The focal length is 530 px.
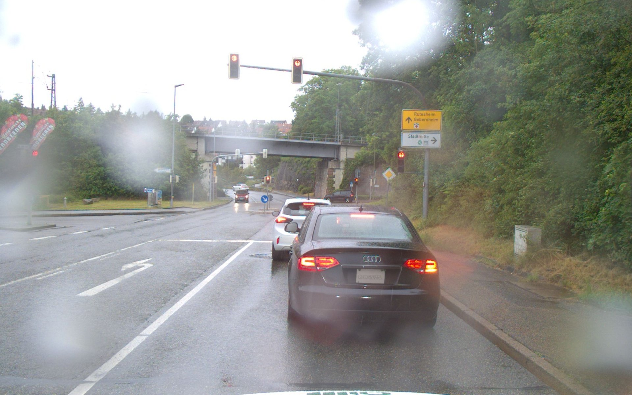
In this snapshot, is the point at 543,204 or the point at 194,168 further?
the point at 194,168

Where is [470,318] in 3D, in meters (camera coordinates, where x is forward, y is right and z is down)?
(6.65, 1.87, 1.49)

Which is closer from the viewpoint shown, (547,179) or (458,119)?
(547,179)

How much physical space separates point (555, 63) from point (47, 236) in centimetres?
1699

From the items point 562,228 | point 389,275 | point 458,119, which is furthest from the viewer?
point 458,119

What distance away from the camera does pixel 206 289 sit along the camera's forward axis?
331 inches

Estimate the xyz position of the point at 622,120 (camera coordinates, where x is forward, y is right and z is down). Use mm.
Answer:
(9378, 5313, -1242)

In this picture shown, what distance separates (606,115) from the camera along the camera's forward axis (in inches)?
385

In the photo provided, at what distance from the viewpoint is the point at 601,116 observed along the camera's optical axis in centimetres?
999

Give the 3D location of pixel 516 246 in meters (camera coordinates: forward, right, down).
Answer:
(12.34, 4.53, 1.14)

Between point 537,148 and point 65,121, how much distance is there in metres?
66.1

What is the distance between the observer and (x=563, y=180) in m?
11.0

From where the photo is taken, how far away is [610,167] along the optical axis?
919cm

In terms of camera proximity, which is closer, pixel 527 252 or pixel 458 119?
pixel 527 252

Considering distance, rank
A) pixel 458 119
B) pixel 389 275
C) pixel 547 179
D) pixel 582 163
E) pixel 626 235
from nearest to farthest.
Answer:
pixel 389 275, pixel 626 235, pixel 582 163, pixel 547 179, pixel 458 119

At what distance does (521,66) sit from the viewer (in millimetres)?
13832

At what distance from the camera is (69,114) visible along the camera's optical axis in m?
64.7

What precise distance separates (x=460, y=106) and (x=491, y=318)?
18723 mm

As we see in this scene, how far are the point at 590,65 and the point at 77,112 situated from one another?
217ft

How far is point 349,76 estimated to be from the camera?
69.4 ft

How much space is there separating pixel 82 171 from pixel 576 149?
187 ft

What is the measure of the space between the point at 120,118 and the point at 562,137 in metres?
65.8

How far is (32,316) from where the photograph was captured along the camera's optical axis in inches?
262
